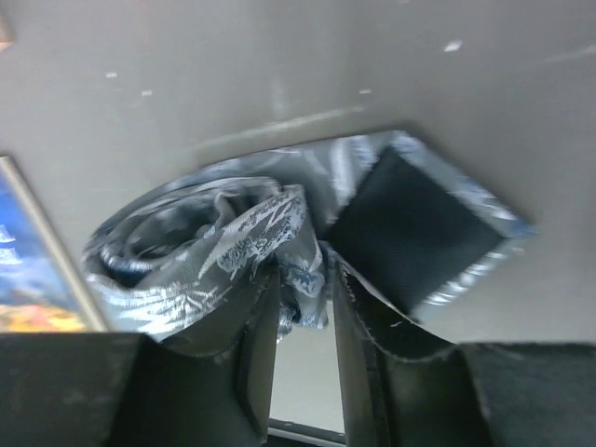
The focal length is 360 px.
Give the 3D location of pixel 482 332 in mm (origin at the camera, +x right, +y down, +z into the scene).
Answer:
(74, 45, 149)

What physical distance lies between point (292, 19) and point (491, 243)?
0.104 metres

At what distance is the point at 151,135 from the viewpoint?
0.575 ft

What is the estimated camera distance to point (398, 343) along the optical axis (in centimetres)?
7.1

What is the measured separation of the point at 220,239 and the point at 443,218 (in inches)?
3.13

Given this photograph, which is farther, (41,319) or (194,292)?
(41,319)

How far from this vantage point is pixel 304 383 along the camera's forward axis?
0.213 m

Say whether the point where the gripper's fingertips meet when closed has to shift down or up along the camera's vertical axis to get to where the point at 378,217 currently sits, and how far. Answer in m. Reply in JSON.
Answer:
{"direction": "up", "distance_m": 0.022}

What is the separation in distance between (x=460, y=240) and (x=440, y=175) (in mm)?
26

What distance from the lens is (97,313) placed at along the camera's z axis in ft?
0.906

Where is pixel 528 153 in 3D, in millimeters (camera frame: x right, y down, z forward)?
(71, -22, 114)

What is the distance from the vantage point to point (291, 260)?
0.141m

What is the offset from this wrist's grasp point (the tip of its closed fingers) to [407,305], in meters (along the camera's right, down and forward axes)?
(0.042, 0.015, 0.001)

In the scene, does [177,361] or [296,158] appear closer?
[177,361]

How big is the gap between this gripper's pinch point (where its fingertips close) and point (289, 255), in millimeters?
13

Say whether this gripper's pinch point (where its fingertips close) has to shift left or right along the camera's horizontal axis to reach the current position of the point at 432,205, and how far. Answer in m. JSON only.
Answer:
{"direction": "right", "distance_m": 0.045}

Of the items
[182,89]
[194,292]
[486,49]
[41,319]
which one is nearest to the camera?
[486,49]

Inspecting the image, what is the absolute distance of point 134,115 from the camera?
0.174m

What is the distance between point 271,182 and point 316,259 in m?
0.035

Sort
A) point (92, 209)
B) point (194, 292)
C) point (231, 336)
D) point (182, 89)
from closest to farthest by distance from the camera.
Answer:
point (231, 336)
point (194, 292)
point (182, 89)
point (92, 209)

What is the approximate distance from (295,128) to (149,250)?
0.263 feet

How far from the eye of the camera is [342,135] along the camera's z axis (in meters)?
0.136

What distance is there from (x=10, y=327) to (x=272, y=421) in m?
0.278

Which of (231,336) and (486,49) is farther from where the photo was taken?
(486,49)

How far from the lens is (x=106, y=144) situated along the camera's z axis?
0.191 m

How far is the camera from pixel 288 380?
0.716ft

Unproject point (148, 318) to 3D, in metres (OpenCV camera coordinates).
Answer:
(-0.058, 0.036, 0.136)
